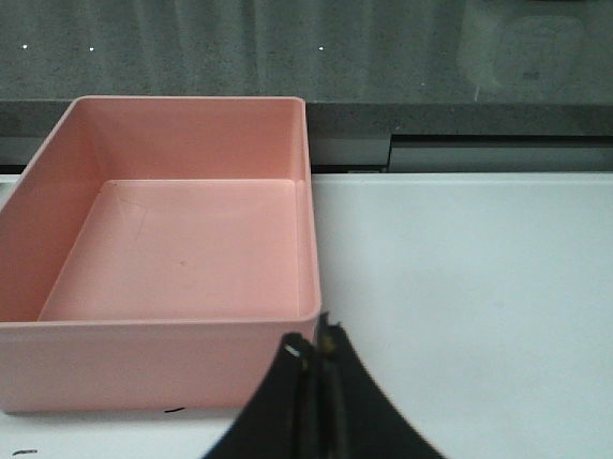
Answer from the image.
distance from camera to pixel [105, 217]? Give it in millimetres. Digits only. 554
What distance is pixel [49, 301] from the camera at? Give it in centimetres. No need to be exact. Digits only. 46
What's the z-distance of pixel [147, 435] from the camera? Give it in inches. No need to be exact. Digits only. 15
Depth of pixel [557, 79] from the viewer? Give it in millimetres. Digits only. 641
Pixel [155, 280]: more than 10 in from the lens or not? Yes
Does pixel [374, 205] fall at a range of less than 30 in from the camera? Yes
